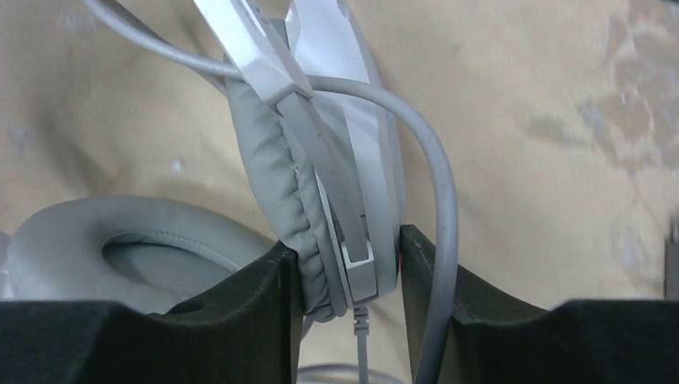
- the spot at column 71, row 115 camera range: 21.2 cm.
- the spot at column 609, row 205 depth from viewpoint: 20.1 cm.
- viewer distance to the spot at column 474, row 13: 19.2 cm.
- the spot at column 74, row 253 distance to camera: 14.1 cm.
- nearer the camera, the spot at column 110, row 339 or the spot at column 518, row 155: The spot at column 110, row 339.
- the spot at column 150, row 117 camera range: 21.0 cm.
